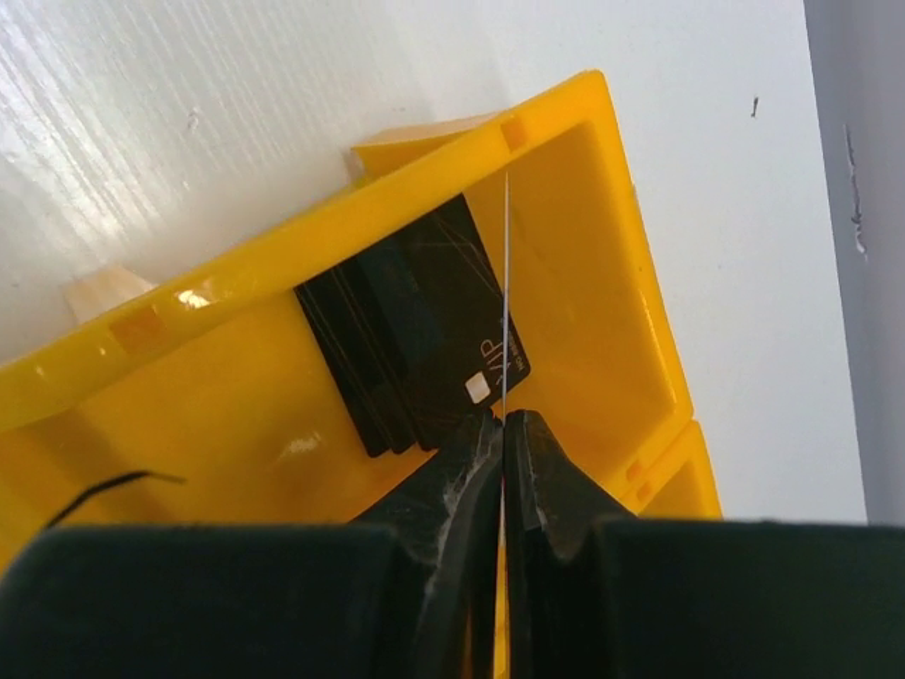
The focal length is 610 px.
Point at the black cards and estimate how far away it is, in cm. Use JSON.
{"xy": [406, 340], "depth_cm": 21.2}
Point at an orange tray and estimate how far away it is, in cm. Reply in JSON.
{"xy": [597, 283], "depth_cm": 19.3}
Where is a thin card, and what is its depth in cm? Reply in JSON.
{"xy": [505, 283], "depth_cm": 22.9}
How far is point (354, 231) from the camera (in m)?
0.123
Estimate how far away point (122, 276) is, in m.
0.159
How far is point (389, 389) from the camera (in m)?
0.212
